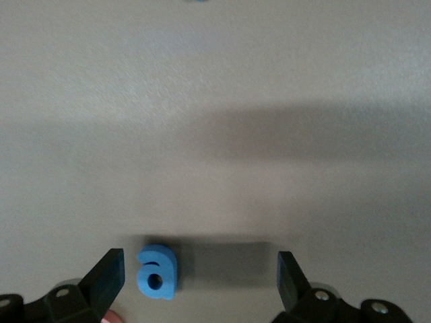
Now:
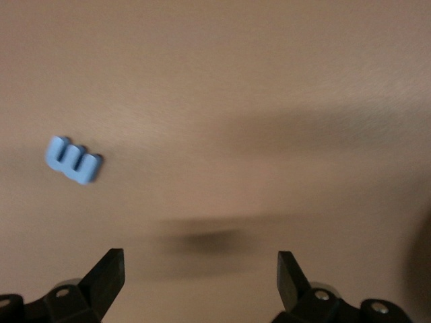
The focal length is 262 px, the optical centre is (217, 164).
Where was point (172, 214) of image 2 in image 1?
[295, 41]
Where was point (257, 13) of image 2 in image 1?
out of view
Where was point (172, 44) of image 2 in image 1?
out of view
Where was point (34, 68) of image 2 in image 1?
out of view
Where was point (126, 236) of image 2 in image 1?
[217, 69]
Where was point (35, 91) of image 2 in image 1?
out of view
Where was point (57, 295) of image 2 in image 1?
on the gripper
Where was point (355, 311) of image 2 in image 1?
on the gripper
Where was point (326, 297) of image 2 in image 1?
on the gripper
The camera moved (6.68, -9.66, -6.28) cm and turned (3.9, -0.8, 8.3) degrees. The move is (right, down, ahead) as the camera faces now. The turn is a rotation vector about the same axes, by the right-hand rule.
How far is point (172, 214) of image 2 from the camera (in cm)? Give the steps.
In image 1: (295, 41)
Lens distortion: small
With the camera's turn undone = (295, 41) rotated by (-3.9, 0.8, -8.3) degrees = (280, 52)
Shift in y = 52 - 214 = -162 px
Pixels from centre = 52 - 164 = -112 px
Depth = (focal length * move down - pixels from centre * move ahead) / shift = (262 * (-9.66) - (-112) * (-6.28)) / (-162) = (-2530.92 - 703.36) / (-162) = -3234.28 / (-162) = 20.0 cm
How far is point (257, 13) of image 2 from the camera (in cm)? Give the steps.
In image 1: out of view, so can't triangulate
Depth ≈ 17.2 cm
